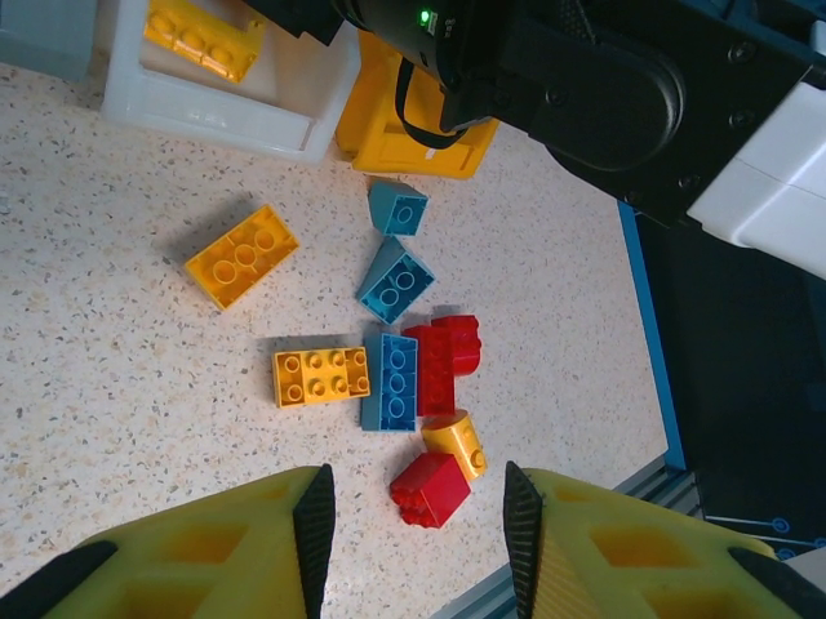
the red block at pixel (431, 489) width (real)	5.1 centimetres
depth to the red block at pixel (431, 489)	32.6 centimetres
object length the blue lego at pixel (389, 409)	6.4 centimetres
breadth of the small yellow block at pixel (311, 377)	3.1 centimetres
